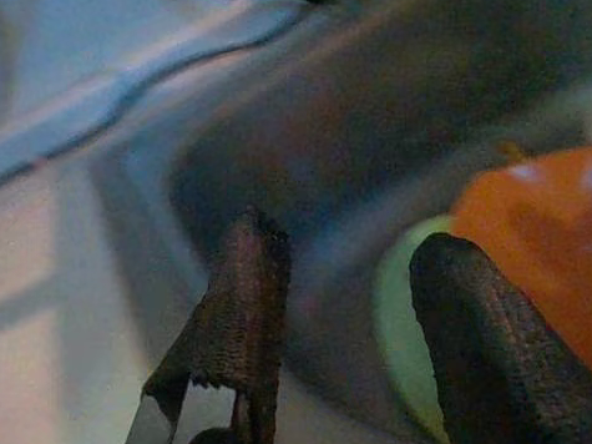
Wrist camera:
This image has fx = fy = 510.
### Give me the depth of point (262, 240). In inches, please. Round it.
3 inches

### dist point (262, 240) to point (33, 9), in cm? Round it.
39 centimetres

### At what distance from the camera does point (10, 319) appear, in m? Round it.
0.24 metres

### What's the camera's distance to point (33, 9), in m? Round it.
0.39 metres

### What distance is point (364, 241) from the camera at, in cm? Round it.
43 centimetres

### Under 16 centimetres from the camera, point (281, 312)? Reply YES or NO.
YES

